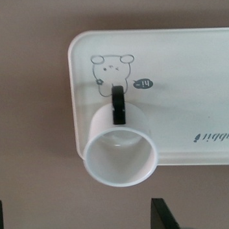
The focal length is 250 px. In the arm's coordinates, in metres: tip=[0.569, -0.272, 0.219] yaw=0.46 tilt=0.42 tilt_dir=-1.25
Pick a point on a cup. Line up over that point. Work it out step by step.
Cup: at (121, 152)
Spot straight below the gripper: (95, 78)
Gap right in the image ~ 0.039 m
Gap up in the image ~ -0.121 m
Image right, in the arm's axes = (cos(yaw), sin(yaw)) = (cos(0.46), sin(0.46)) = (0.896, 0.444)
Image up, in the arm's axes = (-sin(yaw), cos(yaw)) = (-0.444, 0.896)
Move = gap right * image right + gap up * image up = 0.039 * (0.896, 0.444) + (-0.121) * (-0.444, 0.896) = (0.089, -0.091) m
New position = tip + move = (0.569, -0.272) + (0.089, -0.091) = (0.658, -0.363) m
Length of the move = sqrt(0.089**2 + (-0.091)**2) = 0.127 m
Already lined up (within 0.02 m)? 0.127 >= 0.02, so no
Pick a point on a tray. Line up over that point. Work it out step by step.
Tray: at (209, 81)
Spot straight below the gripper: (95, 78)
Gap right in the image ~ 0.162 m
Gap up in the image ~ -0.004 m
Image right, in the arm's axes = (cos(yaw), sin(yaw)) = (cos(0.46), sin(0.46)) = (0.896, 0.444)
Image up, in the arm's axes = (-sin(yaw), cos(yaw)) = (-0.444, 0.896)
Move = gap right * image right + gap up * image up = 0.162 * (0.896, 0.444) + (-0.004) * (-0.444, 0.896) = (0.147, 0.068) m
New position = tip + move = (0.569, -0.272) + (0.147, 0.068) = (0.716, -0.204) m
Length of the move = sqrt(0.147**2 + 0.068**2) = 0.162 m
Already lined up (within 0.02 m)? 0.162 >= 0.02, so no
